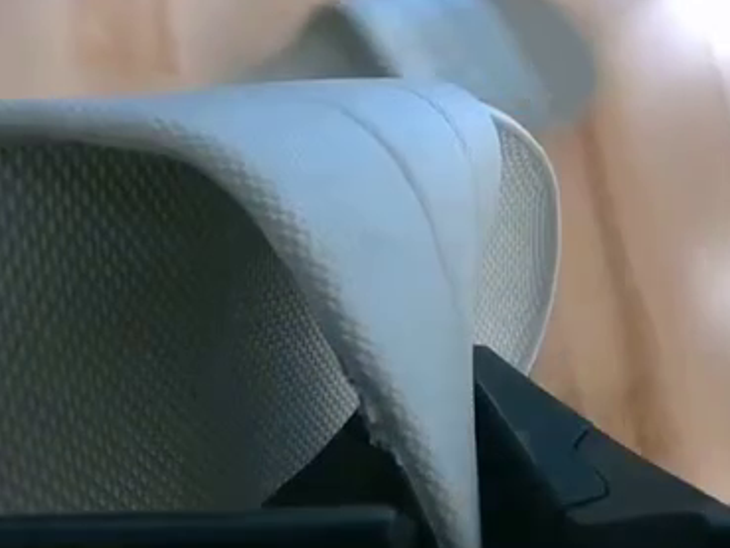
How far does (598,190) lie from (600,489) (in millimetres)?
307

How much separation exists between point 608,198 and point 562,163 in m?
0.033

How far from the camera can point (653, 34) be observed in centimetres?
37.9

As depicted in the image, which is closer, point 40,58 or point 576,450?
point 576,450

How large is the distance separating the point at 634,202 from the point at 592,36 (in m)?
0.100

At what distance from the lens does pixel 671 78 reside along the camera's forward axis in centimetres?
37.5

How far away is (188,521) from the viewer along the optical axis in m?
0.036

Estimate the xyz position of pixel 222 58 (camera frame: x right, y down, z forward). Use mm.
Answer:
(-64, -98, 295)

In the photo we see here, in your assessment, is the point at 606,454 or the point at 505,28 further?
the point at 505,28

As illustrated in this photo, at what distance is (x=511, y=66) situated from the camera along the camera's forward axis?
0.325 m

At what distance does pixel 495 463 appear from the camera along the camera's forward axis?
0.076 m

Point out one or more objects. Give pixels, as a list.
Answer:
- strap [167, 285]

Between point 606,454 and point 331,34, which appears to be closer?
point 606,454

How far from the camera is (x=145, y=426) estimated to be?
0.129 metres

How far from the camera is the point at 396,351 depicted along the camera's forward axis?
0.254ft

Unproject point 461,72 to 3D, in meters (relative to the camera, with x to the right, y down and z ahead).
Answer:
(0.048, -0.099, 0.311)

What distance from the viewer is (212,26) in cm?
29.6

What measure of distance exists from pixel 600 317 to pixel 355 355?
282 mm
